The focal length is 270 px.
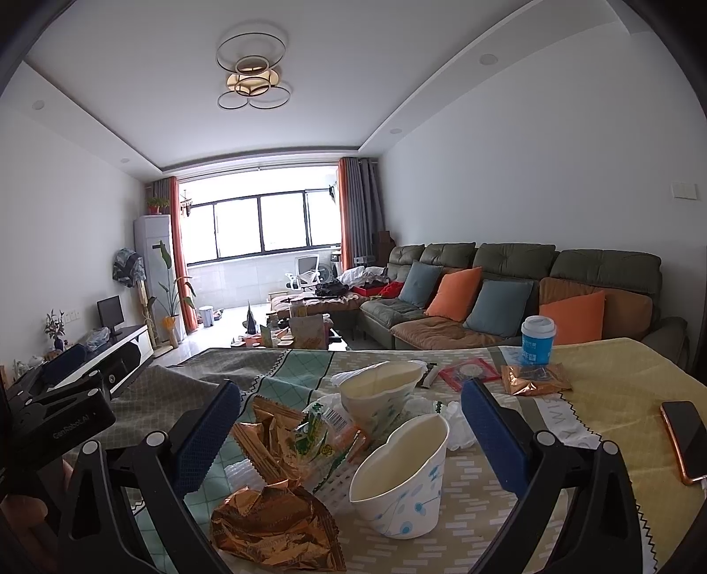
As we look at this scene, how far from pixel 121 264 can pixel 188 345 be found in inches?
50.81

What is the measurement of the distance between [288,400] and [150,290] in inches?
129.08

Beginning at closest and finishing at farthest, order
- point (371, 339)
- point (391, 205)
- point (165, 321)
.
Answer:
1. point (371, 339)
2. point (165, 321)
3. point (391, 205)

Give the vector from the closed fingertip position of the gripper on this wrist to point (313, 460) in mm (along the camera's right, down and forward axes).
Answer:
(-28, 84, 53)

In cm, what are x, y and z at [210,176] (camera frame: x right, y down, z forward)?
(-199.3, -182.6, 323.8)

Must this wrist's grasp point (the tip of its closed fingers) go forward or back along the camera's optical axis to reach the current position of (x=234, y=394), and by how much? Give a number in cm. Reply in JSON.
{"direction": "back", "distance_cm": 2.9}

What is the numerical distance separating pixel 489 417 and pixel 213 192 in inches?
200.99

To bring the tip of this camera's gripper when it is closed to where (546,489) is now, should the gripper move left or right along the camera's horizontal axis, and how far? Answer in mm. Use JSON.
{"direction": "right", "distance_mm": 44}

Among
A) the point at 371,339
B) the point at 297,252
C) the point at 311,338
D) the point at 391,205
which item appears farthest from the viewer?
the point at 297,252

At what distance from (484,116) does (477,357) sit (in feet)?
7.197

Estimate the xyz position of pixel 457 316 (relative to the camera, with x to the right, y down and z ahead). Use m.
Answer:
(0.708, 0.087, 1.683)

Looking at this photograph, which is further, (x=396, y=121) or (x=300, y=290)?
(x=300, y=290)

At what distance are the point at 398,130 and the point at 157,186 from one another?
332.7 cm

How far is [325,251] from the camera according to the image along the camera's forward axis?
15.658ft

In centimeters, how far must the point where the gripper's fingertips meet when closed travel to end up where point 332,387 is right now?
25.7

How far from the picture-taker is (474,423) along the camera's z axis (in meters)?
0.089

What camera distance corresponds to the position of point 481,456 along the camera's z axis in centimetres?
20.9

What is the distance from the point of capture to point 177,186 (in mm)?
3043

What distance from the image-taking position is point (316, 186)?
15.635ft

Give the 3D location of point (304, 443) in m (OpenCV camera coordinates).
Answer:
(-0.034, 0.109, 0.189)

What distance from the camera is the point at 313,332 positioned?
1261 mm

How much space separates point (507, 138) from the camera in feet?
4.786

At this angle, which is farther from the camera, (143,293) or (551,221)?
(143,293)

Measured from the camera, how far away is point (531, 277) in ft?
4.340

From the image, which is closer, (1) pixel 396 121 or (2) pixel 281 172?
(1) pixel 396 121

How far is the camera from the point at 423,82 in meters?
1.702

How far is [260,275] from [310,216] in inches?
56.95
